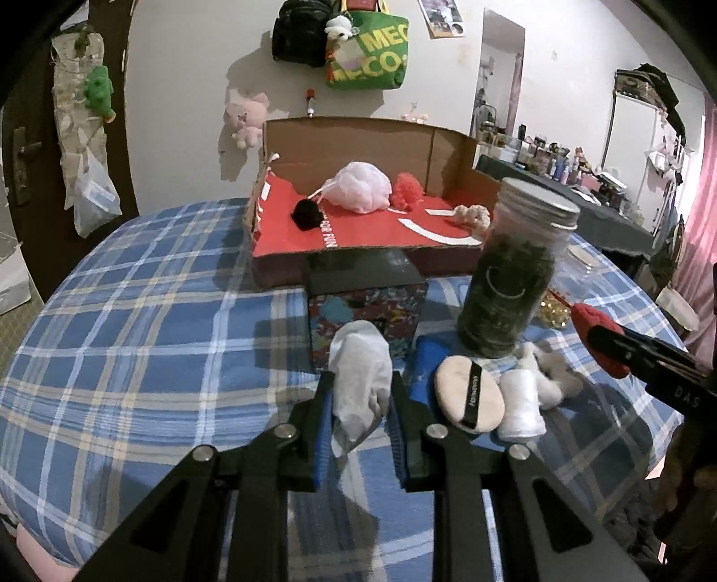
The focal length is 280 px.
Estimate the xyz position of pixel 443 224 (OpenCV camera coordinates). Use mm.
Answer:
(126, -130, 382)

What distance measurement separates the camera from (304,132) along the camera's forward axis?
1.173ft

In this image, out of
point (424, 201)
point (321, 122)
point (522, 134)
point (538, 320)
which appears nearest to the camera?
point (538, 320)

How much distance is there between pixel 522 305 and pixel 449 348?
0.065 metres

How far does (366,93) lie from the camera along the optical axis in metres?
0.946

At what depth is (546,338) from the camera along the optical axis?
0.216 meters

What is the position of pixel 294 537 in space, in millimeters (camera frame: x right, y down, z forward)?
(-31, 109, 96)

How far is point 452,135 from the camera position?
40.0cm

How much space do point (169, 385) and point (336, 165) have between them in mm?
398

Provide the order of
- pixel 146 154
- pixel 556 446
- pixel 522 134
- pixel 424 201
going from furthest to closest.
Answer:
pixel 522 134 → pixel 146 154 → pixel 424 201 → pixel 556 446

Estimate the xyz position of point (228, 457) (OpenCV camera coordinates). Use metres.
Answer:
(-0.039, 0.043, 0.066)

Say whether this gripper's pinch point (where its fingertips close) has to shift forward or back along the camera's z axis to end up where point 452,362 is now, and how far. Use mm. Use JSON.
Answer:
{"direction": "forward", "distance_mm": 32}

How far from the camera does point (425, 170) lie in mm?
441

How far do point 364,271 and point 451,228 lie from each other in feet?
0.904

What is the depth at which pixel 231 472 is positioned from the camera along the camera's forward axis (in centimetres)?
6.1

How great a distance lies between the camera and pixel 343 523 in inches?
4.13

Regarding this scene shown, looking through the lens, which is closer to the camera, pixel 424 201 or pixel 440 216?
pixel 440 216

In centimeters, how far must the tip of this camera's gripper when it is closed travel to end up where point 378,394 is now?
2.3

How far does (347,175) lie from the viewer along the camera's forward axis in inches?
13.57

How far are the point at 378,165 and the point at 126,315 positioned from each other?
424mm

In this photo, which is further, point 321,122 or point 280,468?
point 321,122

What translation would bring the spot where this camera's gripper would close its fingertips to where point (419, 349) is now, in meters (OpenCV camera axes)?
(0.041, -0.009, 0.050)

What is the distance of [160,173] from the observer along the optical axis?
969 millimetres

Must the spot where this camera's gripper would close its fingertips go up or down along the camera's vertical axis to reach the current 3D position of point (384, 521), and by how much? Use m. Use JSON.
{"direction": "down", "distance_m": 0.069}

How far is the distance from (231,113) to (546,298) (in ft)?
4.211

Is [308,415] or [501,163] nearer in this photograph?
[308,415]

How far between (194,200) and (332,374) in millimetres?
1416
